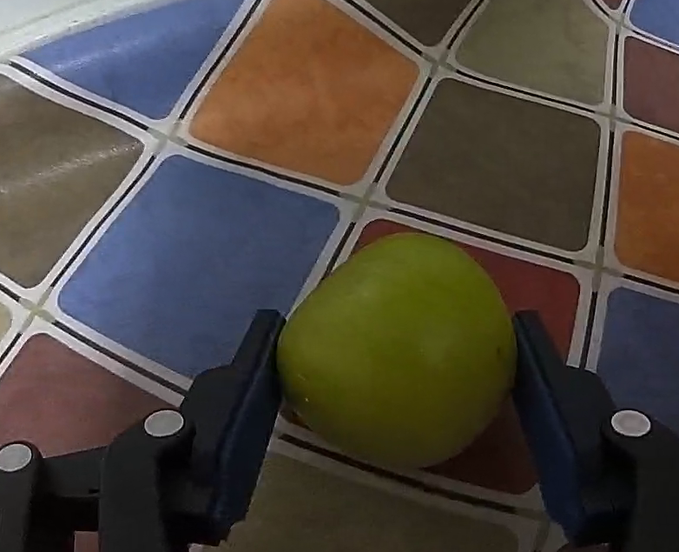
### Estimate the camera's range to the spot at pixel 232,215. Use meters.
~0.165 m

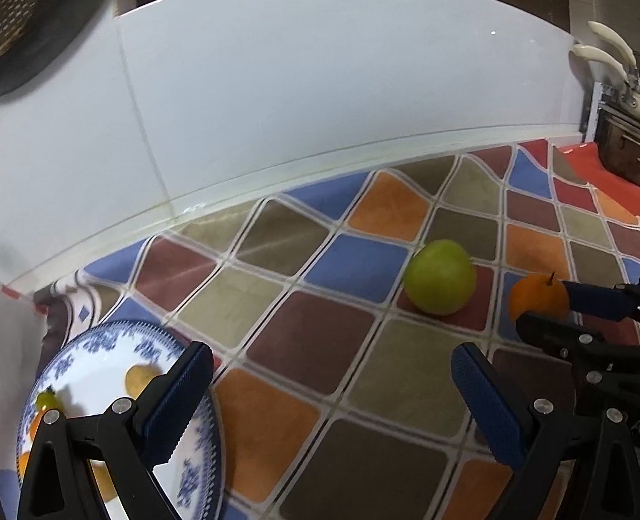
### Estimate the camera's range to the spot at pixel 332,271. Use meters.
~0.238 m

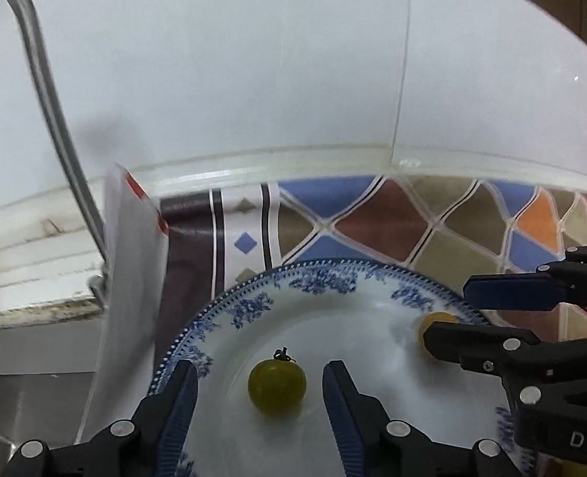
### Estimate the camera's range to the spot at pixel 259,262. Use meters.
~0.235 m

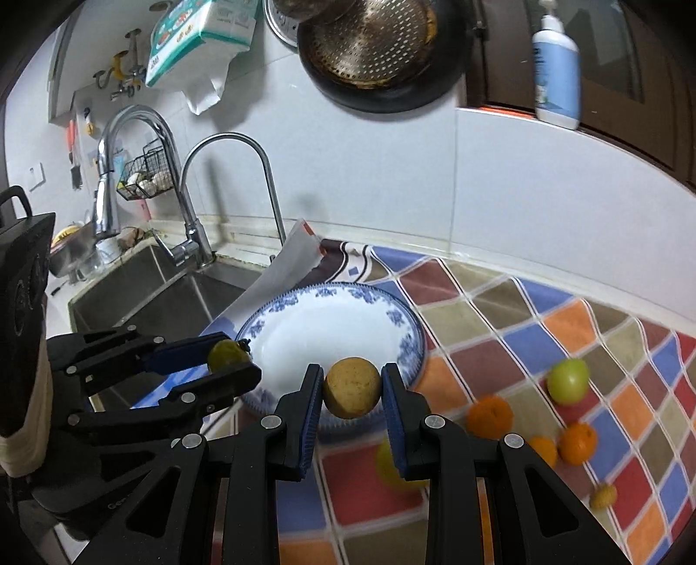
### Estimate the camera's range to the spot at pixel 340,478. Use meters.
~0.184 m

